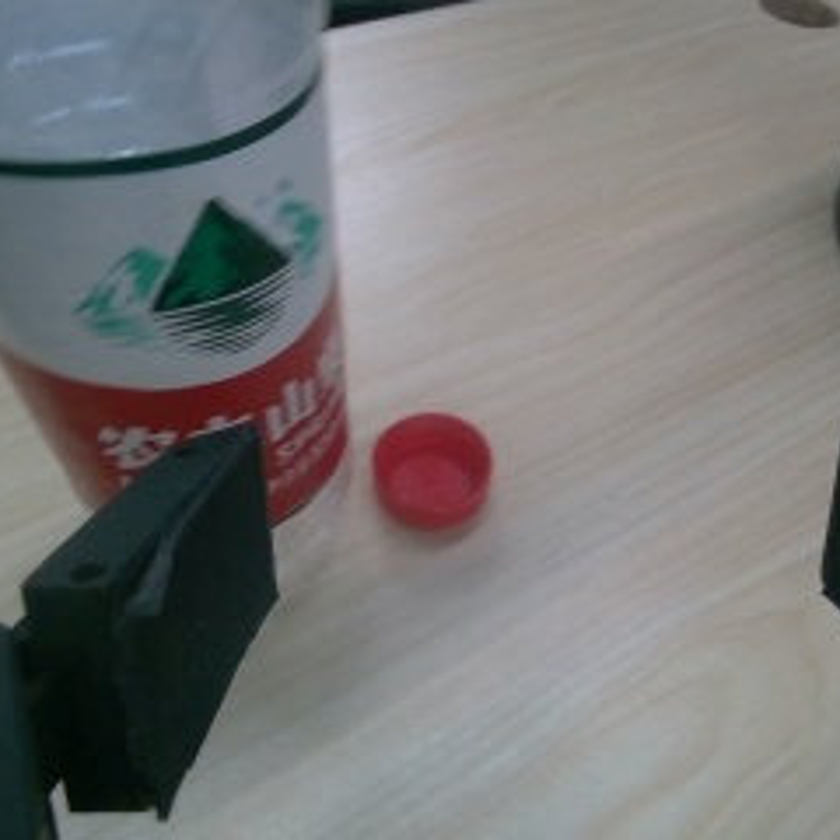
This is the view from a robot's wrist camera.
the red cap at 432,453 width across = 32 mm.
